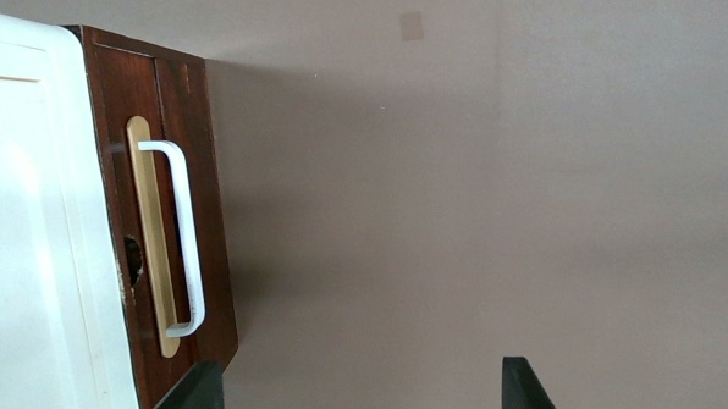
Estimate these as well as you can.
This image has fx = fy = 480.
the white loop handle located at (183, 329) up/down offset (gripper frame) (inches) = down 4
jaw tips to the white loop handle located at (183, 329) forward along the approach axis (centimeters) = 24
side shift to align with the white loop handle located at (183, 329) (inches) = left 7
